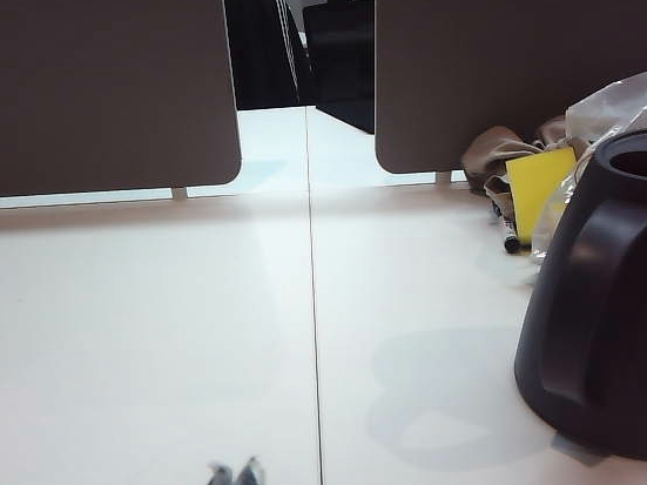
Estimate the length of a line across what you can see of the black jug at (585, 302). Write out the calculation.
Real size ≈ 17.1 cm
Edges: (585, 167), (585, 446)
Size in the image = 446 − 167 = 279 px
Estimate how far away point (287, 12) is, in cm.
259.7
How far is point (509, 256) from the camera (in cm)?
57.5
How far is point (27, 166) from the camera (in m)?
0.782
